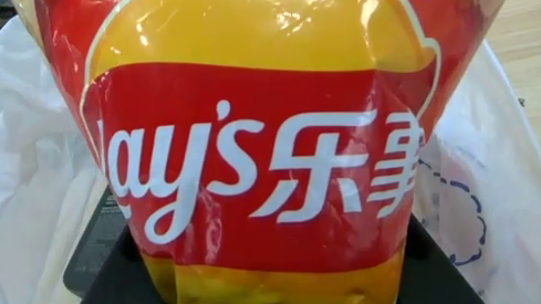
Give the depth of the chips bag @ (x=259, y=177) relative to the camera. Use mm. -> 58 mm
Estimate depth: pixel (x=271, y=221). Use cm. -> 6.0 cm
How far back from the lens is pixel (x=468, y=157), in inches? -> 6.4 in
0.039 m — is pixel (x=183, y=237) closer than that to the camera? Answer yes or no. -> No
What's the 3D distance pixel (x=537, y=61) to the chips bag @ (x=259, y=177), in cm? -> 24.6 cm
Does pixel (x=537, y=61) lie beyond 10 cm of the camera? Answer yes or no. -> Yes
